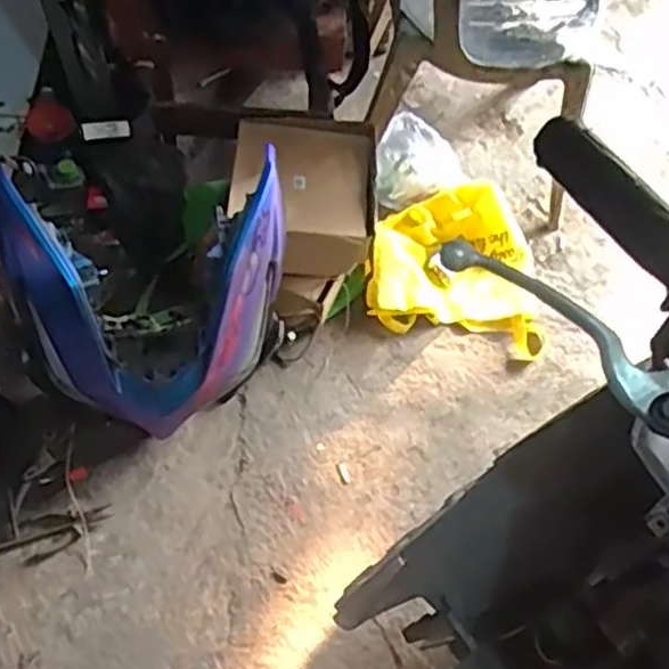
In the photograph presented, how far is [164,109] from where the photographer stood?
154.5 centimetres

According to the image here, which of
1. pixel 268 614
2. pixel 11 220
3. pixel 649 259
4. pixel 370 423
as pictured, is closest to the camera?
pixel 649 259

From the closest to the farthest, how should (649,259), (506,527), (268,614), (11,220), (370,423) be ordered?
(649,259)
(506,527)
(11,220)
(268,614)
(370,423)

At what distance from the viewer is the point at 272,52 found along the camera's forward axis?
58.21 inches

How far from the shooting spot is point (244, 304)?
1299 millimetres

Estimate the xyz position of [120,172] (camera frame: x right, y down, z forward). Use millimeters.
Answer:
(-415, -313, 1541)

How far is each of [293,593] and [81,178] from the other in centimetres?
81.4

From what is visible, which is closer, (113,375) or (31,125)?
(113,375)

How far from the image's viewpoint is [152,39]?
1353 millimetres

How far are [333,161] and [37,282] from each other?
57.3 centimetres

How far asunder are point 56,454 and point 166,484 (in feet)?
0.636

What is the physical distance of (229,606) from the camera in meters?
1.294

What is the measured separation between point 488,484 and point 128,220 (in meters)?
1.143

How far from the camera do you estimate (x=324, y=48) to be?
141.8 cm

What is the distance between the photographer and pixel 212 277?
3.998ft

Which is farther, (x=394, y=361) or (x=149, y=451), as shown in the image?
(x=394, y=361)

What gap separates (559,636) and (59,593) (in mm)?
906

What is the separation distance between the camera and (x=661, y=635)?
0.585 meters

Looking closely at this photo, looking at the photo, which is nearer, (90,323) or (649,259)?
(649,259)

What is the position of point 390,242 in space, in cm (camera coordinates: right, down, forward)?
(11.1, -18.3, 157.6)

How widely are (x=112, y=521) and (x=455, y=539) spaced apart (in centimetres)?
85.3

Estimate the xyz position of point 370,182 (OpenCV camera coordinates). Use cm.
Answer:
(6.8, -28.2, 148.0)

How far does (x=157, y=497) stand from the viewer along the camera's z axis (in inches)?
53.58
